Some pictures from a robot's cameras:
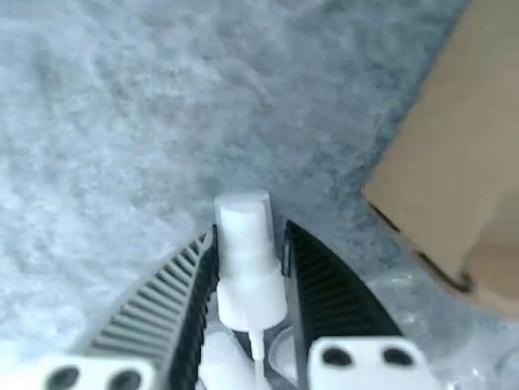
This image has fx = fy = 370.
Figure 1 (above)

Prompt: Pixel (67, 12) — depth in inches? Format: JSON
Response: {"estimate_in": 4}

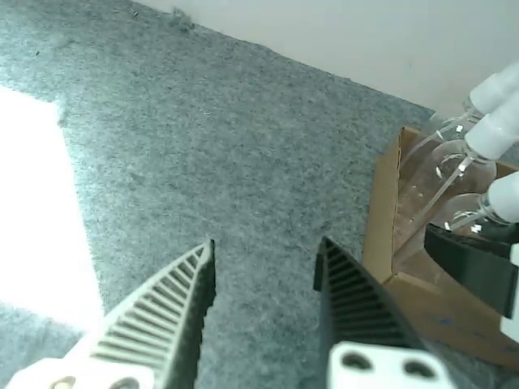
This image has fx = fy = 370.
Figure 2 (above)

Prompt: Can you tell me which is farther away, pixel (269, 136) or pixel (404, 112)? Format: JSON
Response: {"estimate": "pixel (404, 112)"}

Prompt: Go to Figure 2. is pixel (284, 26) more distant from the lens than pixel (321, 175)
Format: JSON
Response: {"estimate": true}

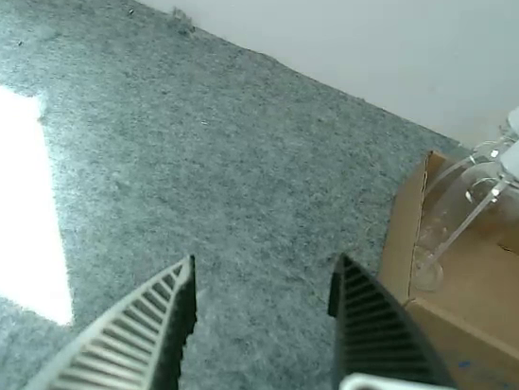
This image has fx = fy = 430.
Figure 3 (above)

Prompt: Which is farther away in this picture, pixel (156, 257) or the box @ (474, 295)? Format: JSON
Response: {"estimate": "box @ (474, 295)"}

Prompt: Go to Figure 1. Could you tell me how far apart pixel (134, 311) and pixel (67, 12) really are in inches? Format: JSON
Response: {"estimate_in": 3}

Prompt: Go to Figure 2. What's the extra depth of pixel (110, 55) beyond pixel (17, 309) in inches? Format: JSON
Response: {"estimate_in": 7}

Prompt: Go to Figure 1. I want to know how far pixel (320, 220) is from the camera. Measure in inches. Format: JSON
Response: {"estimate_in": 5}

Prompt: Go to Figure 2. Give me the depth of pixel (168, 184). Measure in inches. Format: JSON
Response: {"estimate_in": 13}

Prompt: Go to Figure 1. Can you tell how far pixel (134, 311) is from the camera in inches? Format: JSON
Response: {"estimate_in": 4}

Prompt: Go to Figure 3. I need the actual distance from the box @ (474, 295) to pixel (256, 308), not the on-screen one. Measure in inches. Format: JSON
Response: {"estimate_in": 8}

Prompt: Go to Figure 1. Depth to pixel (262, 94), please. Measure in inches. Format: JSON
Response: {"estimate_in": 4}

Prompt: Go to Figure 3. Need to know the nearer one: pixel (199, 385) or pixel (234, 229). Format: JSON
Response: {"estimate": "pixel (199, 385)"}

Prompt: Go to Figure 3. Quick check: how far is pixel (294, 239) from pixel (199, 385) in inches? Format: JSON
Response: {"estimate_in": 6}

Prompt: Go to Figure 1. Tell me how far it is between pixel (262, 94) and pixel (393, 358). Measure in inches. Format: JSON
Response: {"estimate_in": 3}

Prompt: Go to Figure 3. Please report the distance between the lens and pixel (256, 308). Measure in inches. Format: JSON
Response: {"estimate_in": 12}

